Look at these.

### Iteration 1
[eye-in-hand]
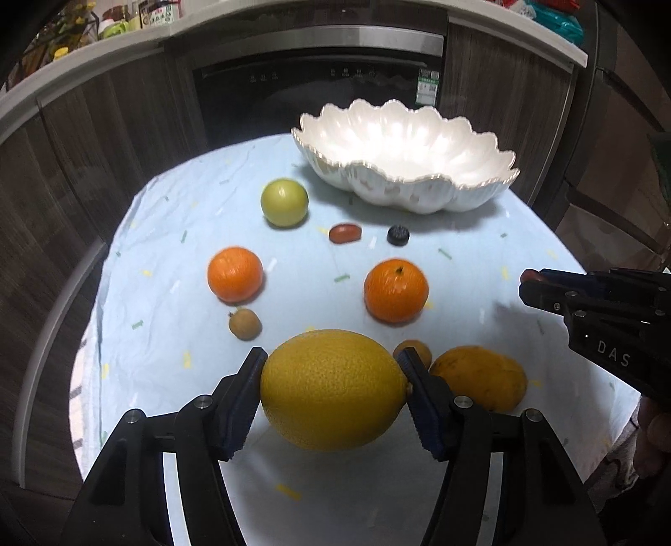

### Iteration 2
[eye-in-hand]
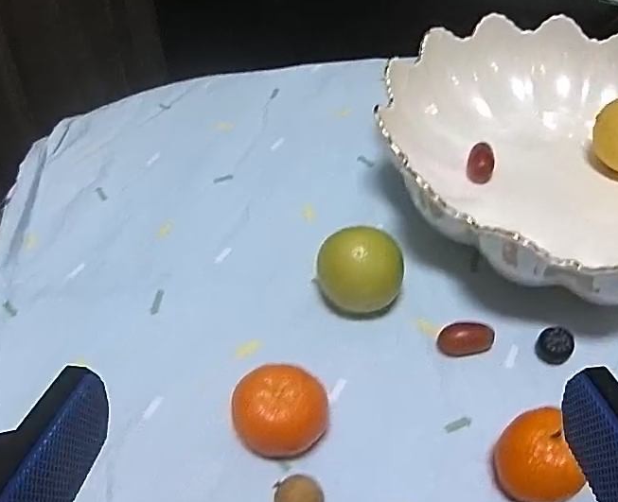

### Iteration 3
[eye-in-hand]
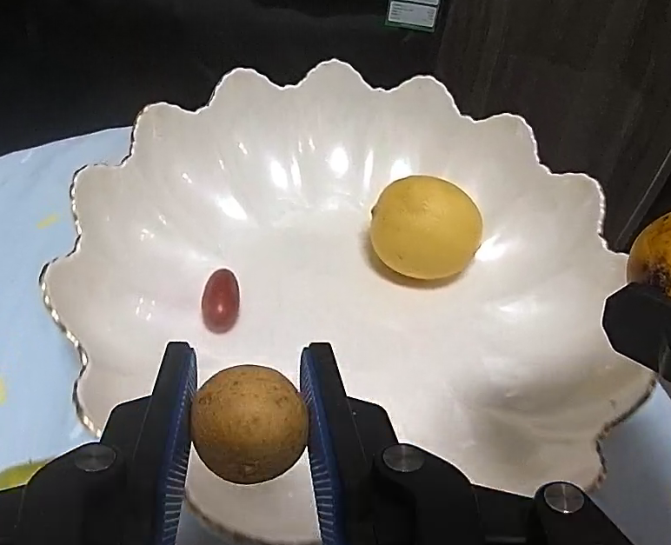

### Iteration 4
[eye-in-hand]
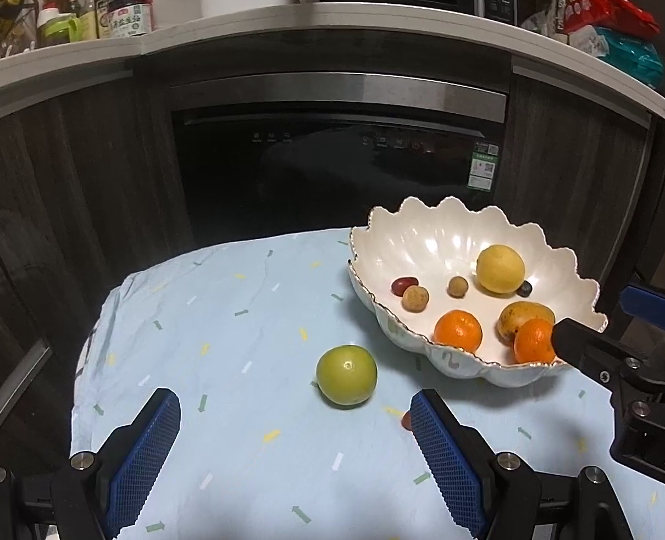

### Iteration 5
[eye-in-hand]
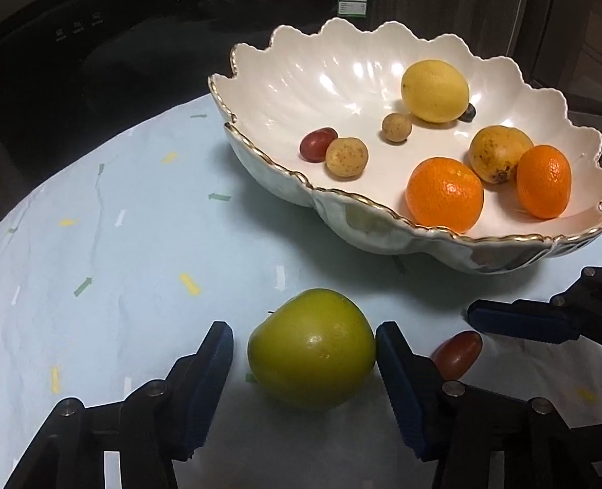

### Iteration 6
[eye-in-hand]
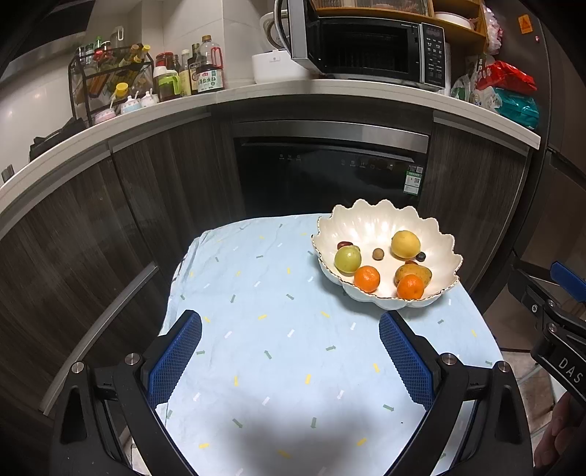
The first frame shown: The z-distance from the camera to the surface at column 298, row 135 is 265 millimeters.
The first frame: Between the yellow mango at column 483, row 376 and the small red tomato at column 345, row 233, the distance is 168 millimeters.
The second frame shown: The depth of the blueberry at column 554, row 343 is 294 millimeters.
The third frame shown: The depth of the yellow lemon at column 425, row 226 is 268 millimeters.
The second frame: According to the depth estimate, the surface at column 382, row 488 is 259 millimeters from the camera.
